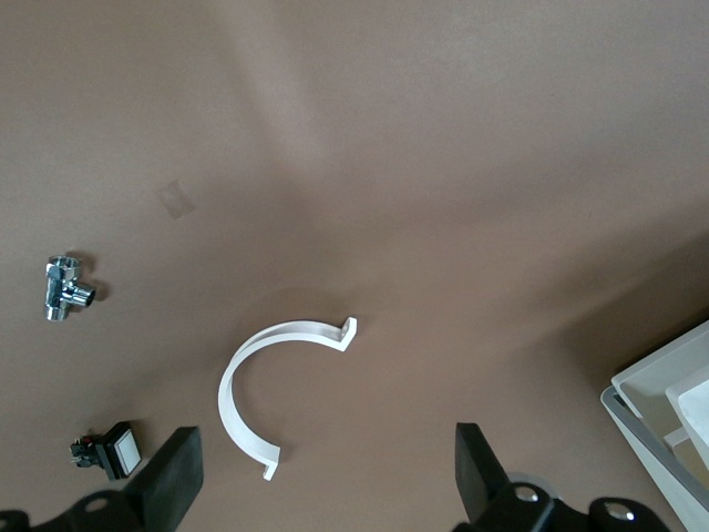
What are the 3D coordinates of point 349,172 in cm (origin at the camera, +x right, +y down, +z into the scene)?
(-0.7, -8.6, 37.4)

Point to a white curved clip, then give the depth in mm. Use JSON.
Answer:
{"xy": [227, 406], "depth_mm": 431}

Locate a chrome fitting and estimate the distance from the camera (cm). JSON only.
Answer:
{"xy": [64, 288], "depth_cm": 38.2}

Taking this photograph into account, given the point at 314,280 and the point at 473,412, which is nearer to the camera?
the point at 314,280

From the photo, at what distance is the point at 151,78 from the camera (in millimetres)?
344

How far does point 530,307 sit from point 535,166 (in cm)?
13.6

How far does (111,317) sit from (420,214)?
1.009 ft

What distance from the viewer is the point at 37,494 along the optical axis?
469 millimetres

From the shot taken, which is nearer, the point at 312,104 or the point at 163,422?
the point at 312,104

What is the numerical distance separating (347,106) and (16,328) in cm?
37.5

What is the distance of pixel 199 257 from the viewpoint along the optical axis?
1.287ft

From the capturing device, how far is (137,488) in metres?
0.114

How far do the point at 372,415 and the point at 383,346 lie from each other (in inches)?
3.24

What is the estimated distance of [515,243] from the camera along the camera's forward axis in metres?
0.400

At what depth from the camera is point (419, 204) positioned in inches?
15.16

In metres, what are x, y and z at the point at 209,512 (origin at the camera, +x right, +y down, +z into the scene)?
(-0.169, 0.277, 0.487)

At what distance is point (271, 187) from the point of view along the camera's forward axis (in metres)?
0.375

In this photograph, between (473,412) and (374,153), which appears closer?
(374,153)

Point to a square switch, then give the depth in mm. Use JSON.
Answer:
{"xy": [112, 449], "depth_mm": 420}

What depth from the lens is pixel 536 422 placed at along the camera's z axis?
1.529ft
